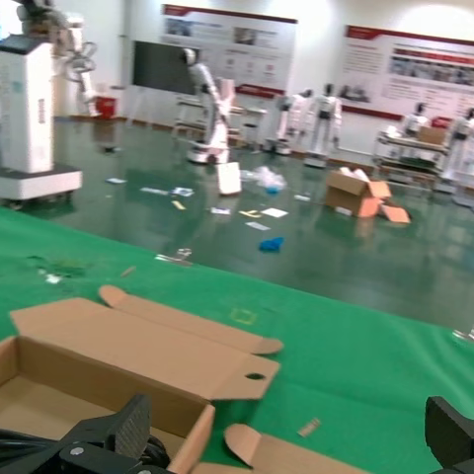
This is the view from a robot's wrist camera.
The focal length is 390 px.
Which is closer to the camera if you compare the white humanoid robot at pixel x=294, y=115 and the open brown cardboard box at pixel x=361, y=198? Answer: The open brown cardboard box
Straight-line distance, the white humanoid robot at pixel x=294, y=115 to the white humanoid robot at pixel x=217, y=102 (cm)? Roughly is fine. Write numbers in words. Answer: One hundred forty-eight centimetres
